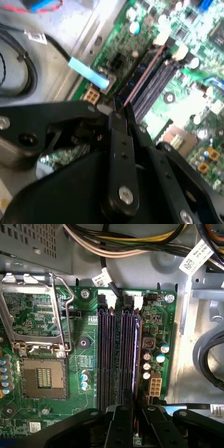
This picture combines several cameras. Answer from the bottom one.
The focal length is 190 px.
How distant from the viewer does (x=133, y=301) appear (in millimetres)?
144

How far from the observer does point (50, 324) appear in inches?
6.52

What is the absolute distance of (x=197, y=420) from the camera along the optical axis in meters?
0.095

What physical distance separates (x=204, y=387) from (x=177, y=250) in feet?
0.466

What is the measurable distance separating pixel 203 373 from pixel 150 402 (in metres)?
0.062

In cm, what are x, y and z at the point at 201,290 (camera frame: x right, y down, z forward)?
(6.9, -3.5, 13.8)

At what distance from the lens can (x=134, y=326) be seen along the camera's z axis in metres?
0.149

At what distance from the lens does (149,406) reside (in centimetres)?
12.1

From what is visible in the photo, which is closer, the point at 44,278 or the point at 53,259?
the point at 53,259

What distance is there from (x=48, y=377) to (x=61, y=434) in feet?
0.330

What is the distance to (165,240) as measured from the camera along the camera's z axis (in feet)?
0.469

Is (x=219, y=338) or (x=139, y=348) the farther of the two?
(x=219, y=338)

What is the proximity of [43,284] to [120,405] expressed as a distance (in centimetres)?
10.0

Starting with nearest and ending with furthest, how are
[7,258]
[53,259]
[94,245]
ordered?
[7,258] < [53,259] < [94,245]

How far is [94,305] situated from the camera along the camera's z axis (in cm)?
16.0

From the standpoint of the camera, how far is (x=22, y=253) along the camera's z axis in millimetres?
82

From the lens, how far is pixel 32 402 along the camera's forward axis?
187mm

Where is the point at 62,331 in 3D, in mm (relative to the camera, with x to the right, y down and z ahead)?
(-40, -4, 151)

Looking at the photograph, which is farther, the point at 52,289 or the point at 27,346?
the point at 27,346

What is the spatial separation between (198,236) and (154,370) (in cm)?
12.1

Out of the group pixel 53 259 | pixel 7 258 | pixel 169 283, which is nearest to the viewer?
pixel 7 258

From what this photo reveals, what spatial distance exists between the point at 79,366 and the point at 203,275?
138 mm

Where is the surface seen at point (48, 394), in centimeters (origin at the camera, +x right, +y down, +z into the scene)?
(-6.2, 5.7, 18.1)
